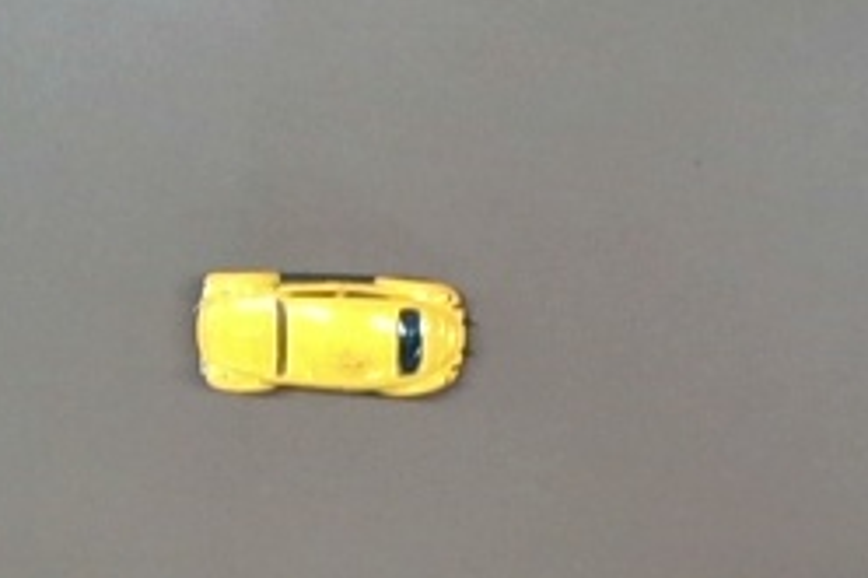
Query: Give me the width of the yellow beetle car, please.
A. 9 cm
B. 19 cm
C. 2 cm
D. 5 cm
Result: D
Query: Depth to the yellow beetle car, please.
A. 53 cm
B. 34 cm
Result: A
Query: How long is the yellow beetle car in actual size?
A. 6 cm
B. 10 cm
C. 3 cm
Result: B
